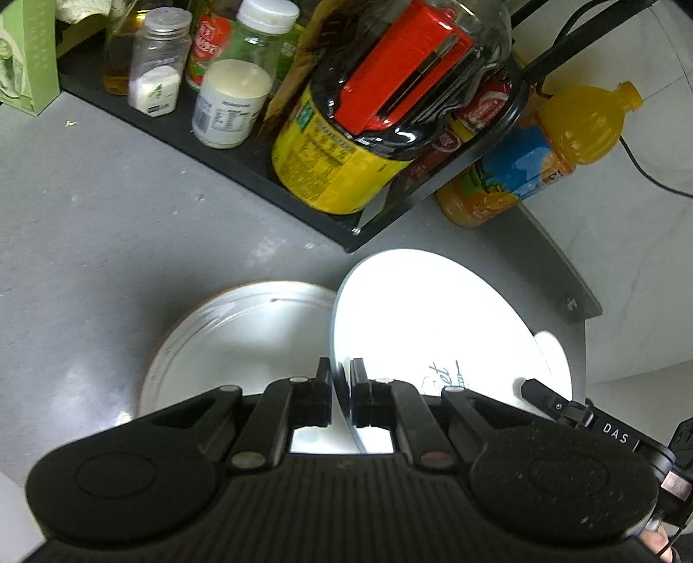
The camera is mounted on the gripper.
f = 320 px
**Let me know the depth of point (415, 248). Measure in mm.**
325 millimetres

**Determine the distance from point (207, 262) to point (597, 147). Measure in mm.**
360 millimetres

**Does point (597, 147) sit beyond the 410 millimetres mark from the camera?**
no

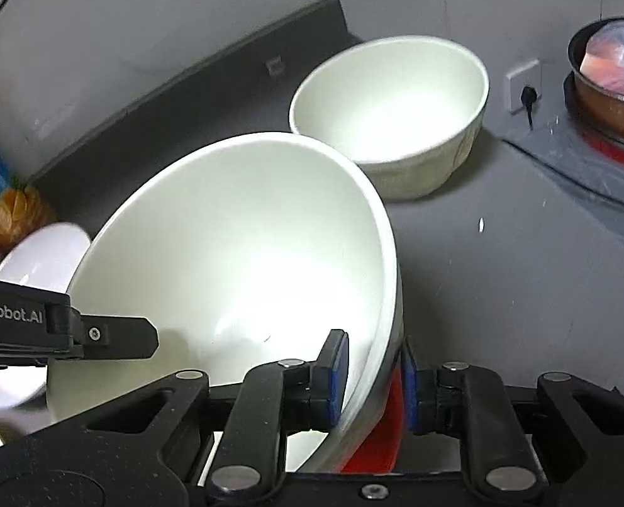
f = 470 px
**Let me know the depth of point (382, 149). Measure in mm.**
379 millimetres

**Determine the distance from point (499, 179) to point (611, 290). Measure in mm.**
122 millimetres

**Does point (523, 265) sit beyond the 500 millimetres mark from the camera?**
no

